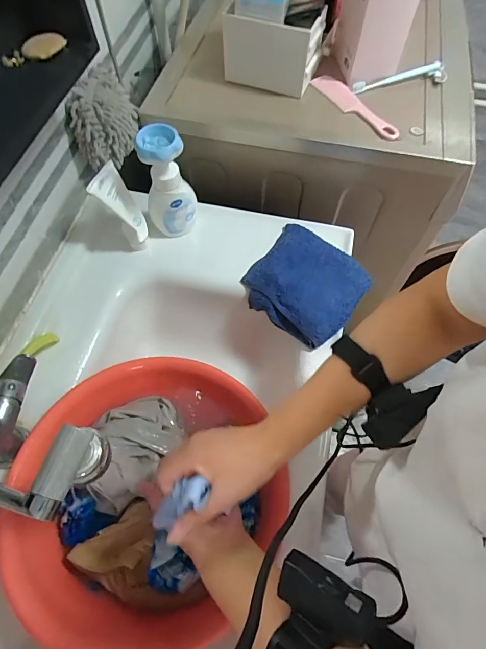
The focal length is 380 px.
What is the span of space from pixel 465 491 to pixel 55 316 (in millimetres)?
649

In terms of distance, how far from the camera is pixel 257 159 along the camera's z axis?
2.367 feet

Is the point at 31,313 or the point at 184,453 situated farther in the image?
the point at 31,313

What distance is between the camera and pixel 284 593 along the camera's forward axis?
0.30 meters

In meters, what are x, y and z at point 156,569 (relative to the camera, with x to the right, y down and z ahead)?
(-0.109, 0.309, 0.475)

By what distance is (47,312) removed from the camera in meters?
0.66

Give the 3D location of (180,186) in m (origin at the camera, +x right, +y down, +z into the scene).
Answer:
(-0.103, -0.229, 0.627)

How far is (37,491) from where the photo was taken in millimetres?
287

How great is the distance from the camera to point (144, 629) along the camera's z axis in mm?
433

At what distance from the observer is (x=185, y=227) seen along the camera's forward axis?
693 millimetres

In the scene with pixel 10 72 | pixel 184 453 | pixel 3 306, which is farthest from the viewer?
pixel 3 306

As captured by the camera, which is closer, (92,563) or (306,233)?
(92,563)

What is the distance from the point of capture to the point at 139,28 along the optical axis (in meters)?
0.76

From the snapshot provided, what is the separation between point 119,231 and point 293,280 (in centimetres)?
34.6

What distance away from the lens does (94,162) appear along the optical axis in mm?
653

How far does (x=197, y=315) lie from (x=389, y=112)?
1.870ft

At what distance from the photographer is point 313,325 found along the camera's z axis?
0.61 meters

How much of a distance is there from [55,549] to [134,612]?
0.14 meters

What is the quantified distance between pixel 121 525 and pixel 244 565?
22.7 cm

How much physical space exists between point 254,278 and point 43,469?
44.1cm

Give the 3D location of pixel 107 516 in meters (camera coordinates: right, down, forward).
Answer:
(-0.190, 0.271, 0.531)

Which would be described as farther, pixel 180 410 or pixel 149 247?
pixel 149 247

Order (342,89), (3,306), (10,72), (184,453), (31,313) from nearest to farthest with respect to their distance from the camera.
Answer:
1. (184,453)
2. (10,72)
3. (3,306)
4. (31,313)
5. (342,89)
